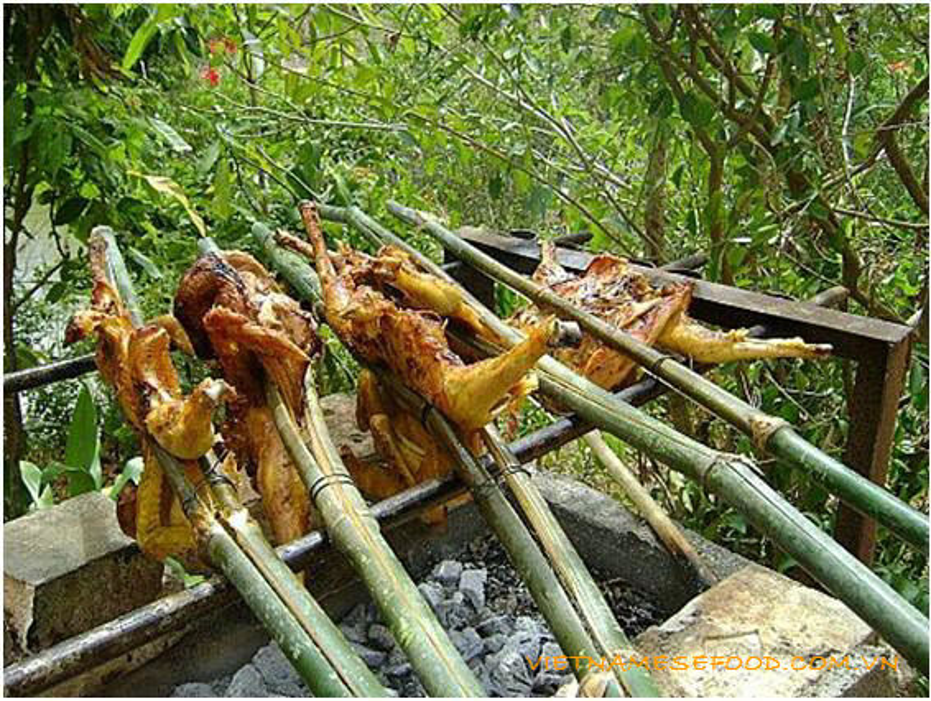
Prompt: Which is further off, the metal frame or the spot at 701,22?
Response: The spot at 701,22

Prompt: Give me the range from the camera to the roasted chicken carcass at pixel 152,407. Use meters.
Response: 1.74 metres

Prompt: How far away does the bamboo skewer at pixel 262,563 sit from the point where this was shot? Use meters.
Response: 1.56 metres

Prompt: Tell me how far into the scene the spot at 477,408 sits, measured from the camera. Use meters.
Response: 1.75 metres

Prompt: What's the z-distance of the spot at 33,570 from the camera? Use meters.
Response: 2.13 metres

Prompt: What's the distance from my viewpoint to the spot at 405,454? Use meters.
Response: 1.89 metres

